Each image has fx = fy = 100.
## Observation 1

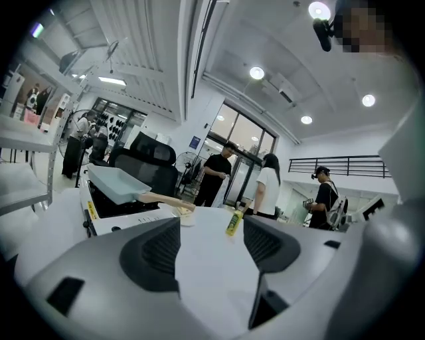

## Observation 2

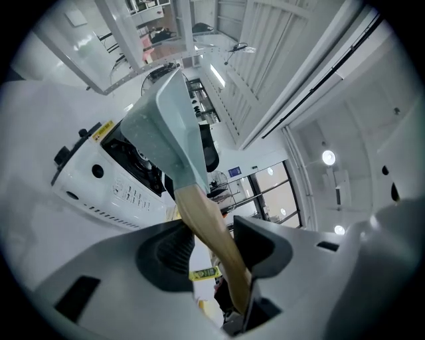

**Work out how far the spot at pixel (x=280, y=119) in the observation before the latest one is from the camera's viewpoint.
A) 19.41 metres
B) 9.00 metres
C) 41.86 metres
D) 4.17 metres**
D) 4.17 metres

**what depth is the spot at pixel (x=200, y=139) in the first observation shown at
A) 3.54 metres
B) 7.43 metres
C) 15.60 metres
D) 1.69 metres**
A) 3.54 metres

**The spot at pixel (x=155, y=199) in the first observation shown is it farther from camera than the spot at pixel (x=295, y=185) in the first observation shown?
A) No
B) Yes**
A) No

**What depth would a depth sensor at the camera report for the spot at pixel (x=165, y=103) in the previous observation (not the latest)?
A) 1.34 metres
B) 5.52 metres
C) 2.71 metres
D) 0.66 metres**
C) 2.71 metres

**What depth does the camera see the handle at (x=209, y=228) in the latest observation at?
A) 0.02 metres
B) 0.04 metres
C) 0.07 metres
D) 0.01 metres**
C) 0.07 metres

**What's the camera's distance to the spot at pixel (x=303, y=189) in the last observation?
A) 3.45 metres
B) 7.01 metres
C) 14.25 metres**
A) 3.45 metres

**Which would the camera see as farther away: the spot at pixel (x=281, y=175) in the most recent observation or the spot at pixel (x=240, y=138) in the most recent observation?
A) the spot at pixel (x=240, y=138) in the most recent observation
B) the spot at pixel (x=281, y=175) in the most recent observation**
B) the spot at pixel (x=281, y=175) in the most recent observation

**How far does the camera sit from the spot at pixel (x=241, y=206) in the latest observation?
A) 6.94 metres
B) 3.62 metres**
B) 3.62 metres

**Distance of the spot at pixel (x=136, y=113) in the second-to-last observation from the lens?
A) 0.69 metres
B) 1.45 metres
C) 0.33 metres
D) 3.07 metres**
D) 3.07 metres

